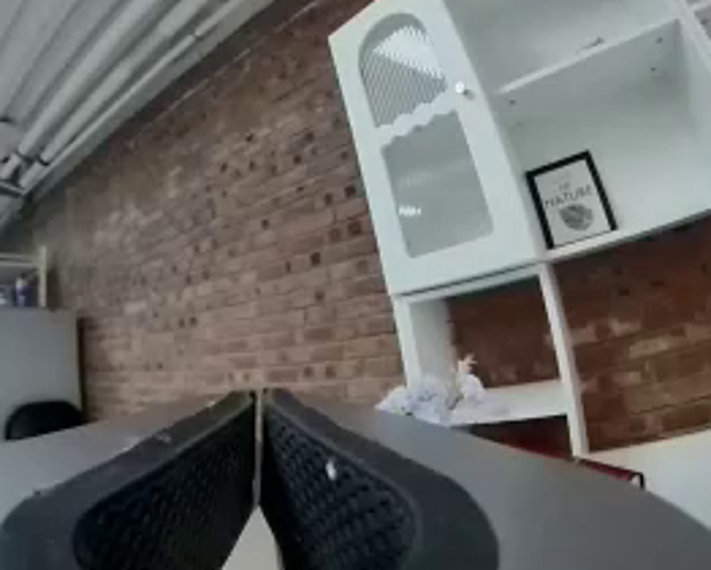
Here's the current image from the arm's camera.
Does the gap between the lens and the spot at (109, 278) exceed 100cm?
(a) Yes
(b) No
a

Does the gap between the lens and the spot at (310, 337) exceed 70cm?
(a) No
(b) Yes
b

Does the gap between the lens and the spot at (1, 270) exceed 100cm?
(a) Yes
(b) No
a

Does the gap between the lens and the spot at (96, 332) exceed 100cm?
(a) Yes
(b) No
a

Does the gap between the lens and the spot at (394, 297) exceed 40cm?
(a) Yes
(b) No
a

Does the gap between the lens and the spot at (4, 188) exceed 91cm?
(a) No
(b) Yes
b

